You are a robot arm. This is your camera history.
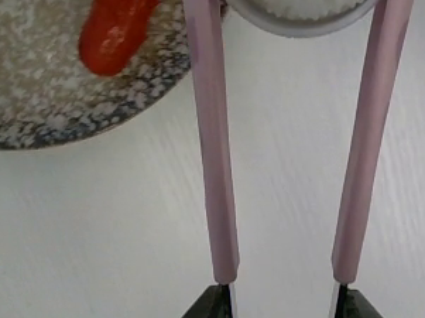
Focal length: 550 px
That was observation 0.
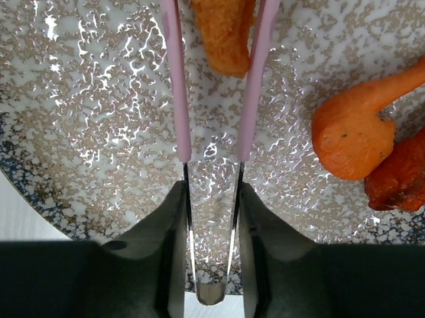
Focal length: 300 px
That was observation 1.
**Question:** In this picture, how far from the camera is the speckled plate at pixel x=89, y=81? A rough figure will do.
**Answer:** 149 mm

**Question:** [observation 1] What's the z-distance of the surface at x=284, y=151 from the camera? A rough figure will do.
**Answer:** 166 mm

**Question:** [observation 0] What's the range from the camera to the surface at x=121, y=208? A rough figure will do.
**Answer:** 338 mm

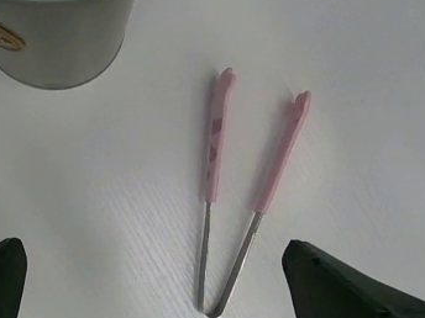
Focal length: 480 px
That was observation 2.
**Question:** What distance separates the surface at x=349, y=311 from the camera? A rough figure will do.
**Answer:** 106 mm

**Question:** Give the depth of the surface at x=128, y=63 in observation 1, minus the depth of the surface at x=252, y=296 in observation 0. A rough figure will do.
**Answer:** -199 mm

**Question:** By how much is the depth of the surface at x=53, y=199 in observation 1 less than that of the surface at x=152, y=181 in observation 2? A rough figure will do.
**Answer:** 174 mm

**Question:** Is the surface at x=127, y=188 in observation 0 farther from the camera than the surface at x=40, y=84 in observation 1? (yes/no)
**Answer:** yes

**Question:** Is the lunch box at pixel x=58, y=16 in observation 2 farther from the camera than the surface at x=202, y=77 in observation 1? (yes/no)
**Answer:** yes

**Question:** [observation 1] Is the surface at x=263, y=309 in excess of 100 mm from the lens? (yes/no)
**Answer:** no

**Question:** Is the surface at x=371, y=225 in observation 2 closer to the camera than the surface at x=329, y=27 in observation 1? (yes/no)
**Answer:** no

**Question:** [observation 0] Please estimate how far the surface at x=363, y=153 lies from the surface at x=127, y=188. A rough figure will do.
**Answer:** 210 mm

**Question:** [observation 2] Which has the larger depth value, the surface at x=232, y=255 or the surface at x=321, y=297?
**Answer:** the surface at x=232, y=255

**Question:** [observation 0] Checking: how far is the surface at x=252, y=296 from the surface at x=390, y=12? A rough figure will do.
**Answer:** 250 mm

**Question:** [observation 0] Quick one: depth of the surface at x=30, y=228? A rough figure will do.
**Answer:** 348 mm

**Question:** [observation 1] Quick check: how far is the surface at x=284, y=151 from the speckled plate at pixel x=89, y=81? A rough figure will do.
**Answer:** 109 mm

